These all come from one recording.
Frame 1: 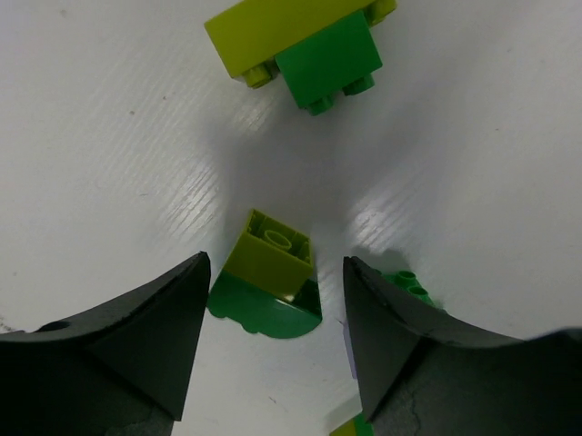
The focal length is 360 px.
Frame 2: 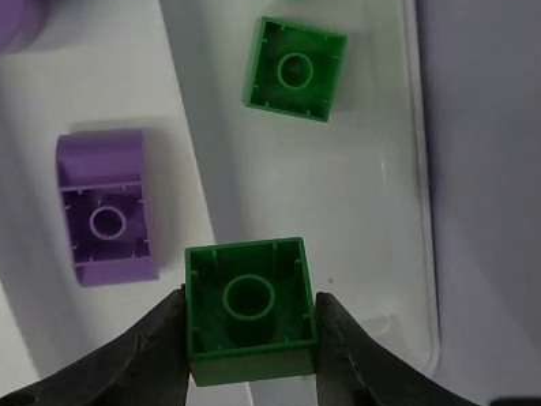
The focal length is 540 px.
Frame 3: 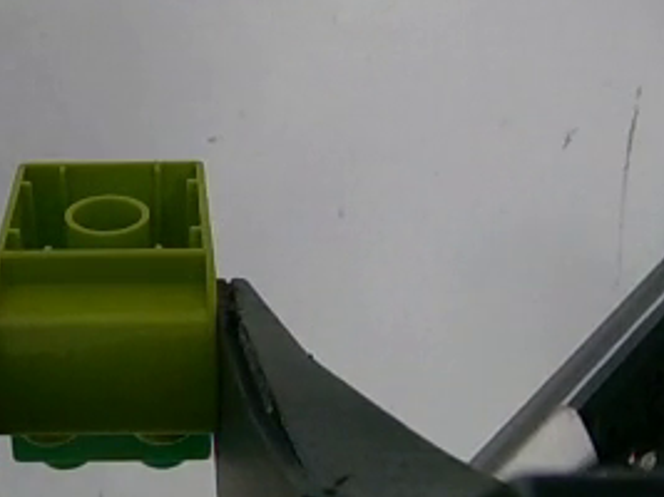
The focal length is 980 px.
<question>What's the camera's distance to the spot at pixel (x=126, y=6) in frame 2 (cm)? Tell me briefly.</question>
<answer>About 20.5 centimetres.</answer>
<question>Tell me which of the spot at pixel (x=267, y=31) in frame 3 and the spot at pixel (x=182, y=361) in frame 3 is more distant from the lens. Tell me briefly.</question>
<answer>I think the spot at pixel (x=267, y=31) in frame 3.</answer>
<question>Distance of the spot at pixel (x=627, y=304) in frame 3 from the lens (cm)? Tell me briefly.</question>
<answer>Approximately 51.9 centimetres.</answer>
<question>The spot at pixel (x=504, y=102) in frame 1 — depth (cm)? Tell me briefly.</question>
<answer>Approximately 14.7 centimetres.</answer>
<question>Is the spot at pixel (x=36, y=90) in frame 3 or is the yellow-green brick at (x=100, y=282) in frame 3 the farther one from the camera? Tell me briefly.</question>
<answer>The spot at pixel (x=36, y=90) in frame 3, it's more distant.</answer>
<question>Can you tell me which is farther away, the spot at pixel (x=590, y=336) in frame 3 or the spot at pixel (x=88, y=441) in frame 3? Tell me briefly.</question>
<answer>The spot at pixel (x=590, y=336) in frame 3 is further away.</answer>
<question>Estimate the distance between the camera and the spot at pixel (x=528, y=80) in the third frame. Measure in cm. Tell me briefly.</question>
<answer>About 46.0 centimetres from the camera.</answer>
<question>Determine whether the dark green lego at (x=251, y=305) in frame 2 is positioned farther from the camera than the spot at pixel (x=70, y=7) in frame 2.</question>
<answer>no</answer>
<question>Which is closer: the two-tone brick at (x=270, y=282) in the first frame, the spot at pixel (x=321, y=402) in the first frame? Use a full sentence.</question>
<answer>The two-tone brick at (x=270, y=282) in the first frame is the nearer one.</answer>
